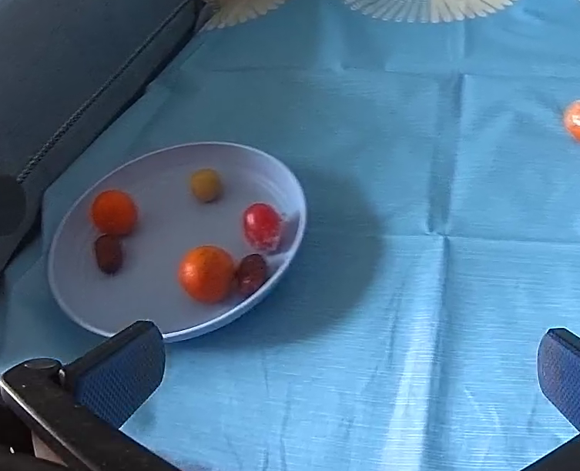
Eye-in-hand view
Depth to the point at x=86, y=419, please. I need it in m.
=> approx. 0.078 m
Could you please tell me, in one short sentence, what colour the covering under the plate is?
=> The covering under the plate is blue.
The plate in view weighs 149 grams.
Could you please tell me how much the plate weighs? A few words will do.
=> 149 grams
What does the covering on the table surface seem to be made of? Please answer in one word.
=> Fabric
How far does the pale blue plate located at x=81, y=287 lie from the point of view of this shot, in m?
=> approx. 0.404 m
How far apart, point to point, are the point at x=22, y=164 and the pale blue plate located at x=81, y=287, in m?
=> approx. 0.146 m
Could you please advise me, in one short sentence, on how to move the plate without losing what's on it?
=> Keep it level and move it slowly so the round items don't roll off.
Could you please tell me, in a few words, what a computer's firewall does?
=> Filters network traffic
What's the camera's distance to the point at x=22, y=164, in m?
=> approx. 0.470 m
